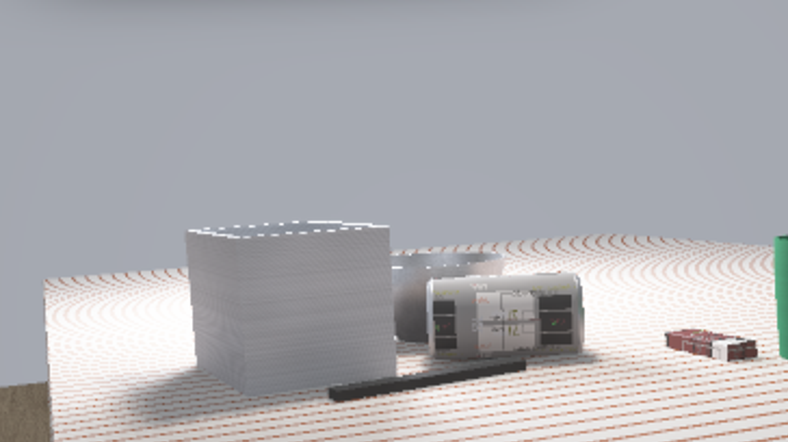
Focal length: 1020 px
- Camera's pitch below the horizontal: 3 deg
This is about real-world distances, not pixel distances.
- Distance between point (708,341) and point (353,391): 27.8cm
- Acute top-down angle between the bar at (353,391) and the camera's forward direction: 63 deg
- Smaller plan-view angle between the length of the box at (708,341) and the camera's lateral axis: 69 deg
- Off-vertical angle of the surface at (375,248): 0 deg
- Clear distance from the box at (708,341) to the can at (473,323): 6.8cm
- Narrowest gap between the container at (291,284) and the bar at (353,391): 3.7cm
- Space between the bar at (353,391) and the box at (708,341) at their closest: 13.5cm
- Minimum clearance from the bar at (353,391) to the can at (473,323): 2.0cm
